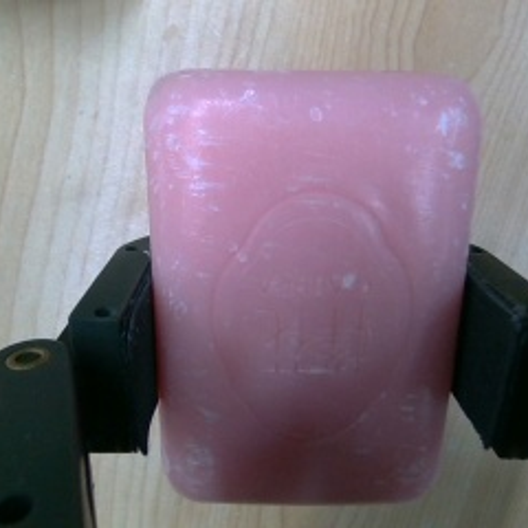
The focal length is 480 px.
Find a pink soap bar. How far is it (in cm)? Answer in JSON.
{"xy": [311, 163], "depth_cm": 7.3}
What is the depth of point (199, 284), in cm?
7.9
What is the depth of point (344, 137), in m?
0.072
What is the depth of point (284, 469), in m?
0.087
